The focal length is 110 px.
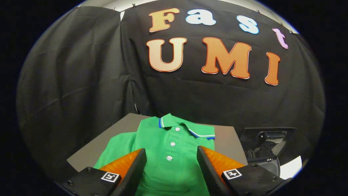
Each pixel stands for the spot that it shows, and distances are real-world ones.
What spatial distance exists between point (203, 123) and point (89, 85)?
1.03 m

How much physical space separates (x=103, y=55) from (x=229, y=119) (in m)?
1.25

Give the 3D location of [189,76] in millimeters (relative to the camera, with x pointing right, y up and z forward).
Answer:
(122, 197, 832)

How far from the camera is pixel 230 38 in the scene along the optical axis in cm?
62.3

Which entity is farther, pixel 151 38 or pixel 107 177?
pixel 151 38

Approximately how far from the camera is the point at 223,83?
76.5 centimetres

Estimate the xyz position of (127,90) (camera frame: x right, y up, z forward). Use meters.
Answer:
(-0.450, 0.093, 0.976)

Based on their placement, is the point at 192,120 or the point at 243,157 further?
the point at 192,120

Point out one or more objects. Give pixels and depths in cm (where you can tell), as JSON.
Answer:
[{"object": "washing machine", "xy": [264, 145]}, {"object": "grey table", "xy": [225, 140], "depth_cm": 25.4}, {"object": "green polo shirt", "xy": [171, 168]}]

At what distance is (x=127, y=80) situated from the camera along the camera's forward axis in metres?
0.97

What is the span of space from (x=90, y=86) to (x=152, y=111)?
0.69 meters

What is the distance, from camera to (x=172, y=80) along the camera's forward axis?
891mm

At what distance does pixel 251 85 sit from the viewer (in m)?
0.69

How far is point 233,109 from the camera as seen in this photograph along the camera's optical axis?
794mm

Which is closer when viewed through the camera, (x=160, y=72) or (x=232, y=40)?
(x=232, y=40)

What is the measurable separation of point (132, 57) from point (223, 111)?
3.264 ft

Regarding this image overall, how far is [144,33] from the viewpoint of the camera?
80.2 cm

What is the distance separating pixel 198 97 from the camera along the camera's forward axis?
2.834 feet
